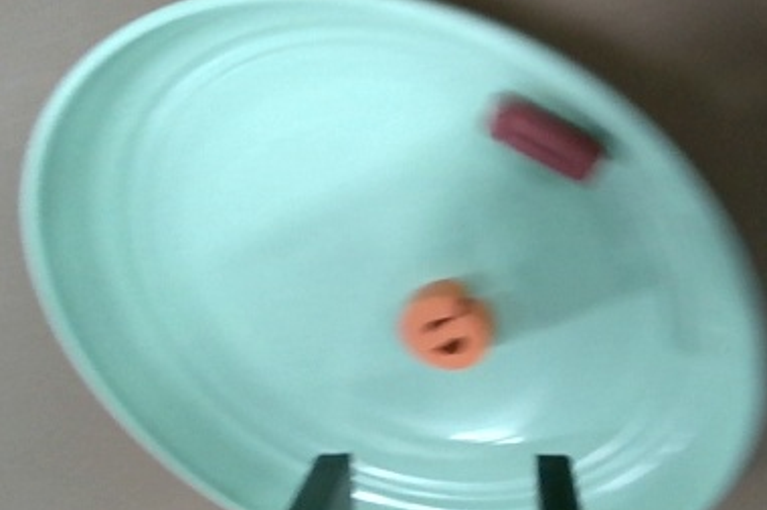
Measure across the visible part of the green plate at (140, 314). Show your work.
Actual span ≈ 18.8 cm
Edge pixels: (31, 141), (759, 424)
Span in pixels = √((759 - 31)² + (424 - 141)²) = 781 px
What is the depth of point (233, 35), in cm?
17.3
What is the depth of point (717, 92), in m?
0.17
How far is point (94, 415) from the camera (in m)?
0.29
